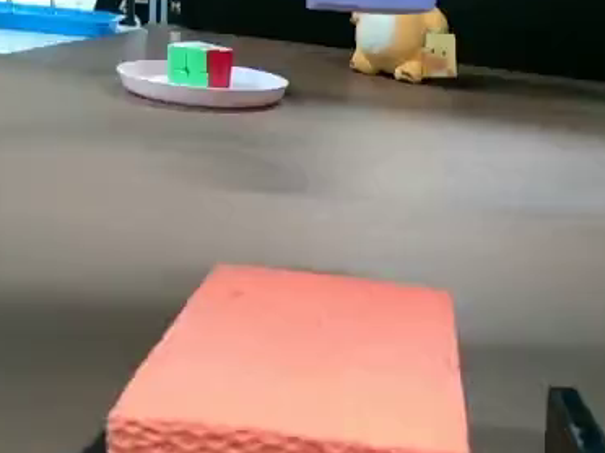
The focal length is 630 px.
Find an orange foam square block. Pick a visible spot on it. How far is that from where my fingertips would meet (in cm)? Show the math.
Where the fingertips would meet: at (364, 396), depth ≈ 15.6 cm
Orange foam square block: at (288, 434), depth ≈ 10.3 cm
Ahead = object depth - fingertip depth = 10.3 - 15.6 = -5.3 cm
Right of the fingertips ≈ -1.0 cm
Down from the fingertips ≈ -1.1 cm
Straight-line distance = √(ahead² + right² + down²) = √((-5.3)² + (-1.0)² + (-1.1)²) = 5.5 cm
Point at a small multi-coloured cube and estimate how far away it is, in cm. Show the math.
Position in the image: (202, 65)
Edges: (168, 64), (231, 64)
Size in the image = 231 - 168 = 63 px
Actual size ≈ 6.6 cm
Depth = focal length · actual size / size in the image = 630 · 6.6 / 63 = 66.0 cm
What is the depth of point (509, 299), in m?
0.305
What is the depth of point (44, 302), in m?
0.245
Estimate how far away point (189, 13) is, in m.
1.480
